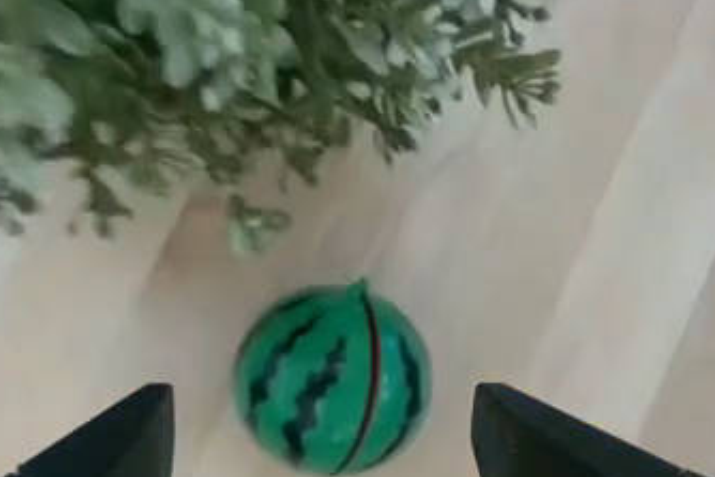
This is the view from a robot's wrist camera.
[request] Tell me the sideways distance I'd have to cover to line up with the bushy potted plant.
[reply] Left by 32mm
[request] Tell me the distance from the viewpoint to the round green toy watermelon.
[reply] 200mm
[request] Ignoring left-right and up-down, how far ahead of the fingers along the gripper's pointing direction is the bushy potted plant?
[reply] 29mm
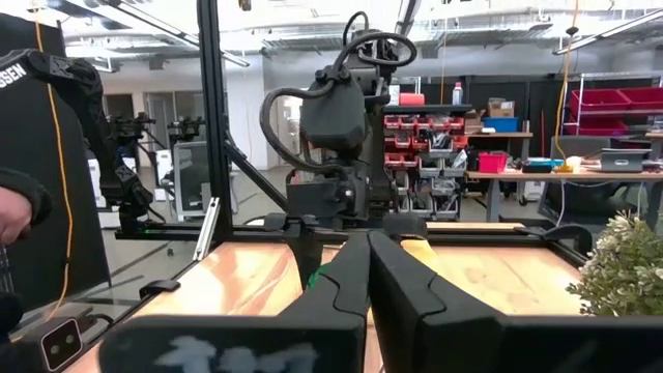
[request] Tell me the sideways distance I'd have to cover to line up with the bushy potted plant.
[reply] Right by 217mm
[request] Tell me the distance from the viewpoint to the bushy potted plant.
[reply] 266mm
